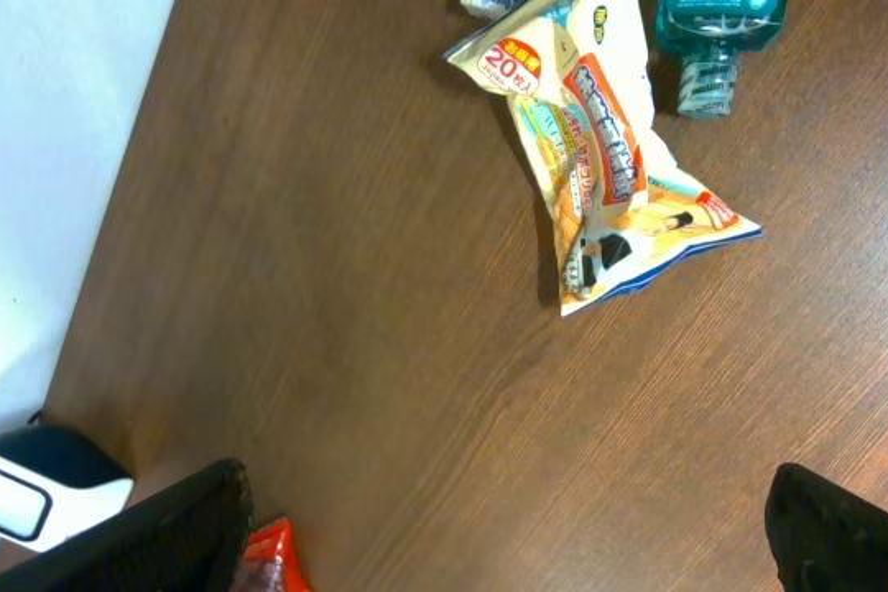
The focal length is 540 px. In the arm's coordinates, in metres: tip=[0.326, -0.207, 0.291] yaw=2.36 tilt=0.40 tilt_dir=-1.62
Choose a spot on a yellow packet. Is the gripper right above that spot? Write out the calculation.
Yellow packet: pixel (556, 56)
Spot straight below the gripper: (624, 291)
Gap right in the image: about -0.038 m
Gap up in the image: about 0.143 m
Image right, in the arm's axes = (cos(yaw), sin(yaw)) = (cos(2.36), sin(2.36)) = (-0.710, 0.704)
Image up, in the arm's axes = (-sin(yaw), cos(yaw)) = (-0.704, -0.710)
Move = gap right * image right + gap up * image up = -0.038 * (-0.710, 0.704) + 0.143 * (-0.704, -0.710) = (-0.074, -0.128) m
Goal = tip + move = (0.326, -0.207) + (-0.074, -0.128) = (0.252, -0.335) m
Length of the move = sqrt((-0.074)^2 + (-0.128)^2) = 0.148 m
Lined up (within 0.02 m)? 0.148 >= 0.02, so no
